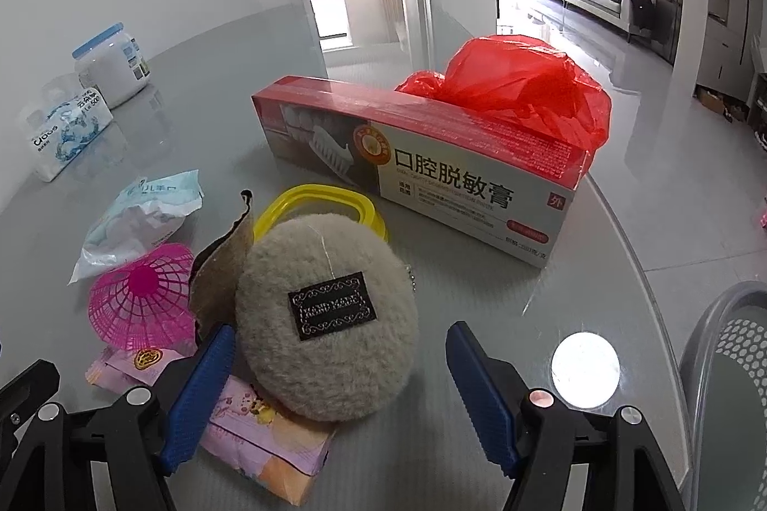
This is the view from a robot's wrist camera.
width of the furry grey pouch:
2.5 inches
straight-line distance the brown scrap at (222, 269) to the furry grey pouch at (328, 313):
1.5 inches
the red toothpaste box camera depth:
6.3 inches
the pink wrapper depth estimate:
4.2 inches
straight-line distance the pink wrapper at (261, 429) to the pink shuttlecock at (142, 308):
4.3 inches
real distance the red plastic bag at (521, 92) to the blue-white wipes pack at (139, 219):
9.2 inches
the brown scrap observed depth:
4.3 inches
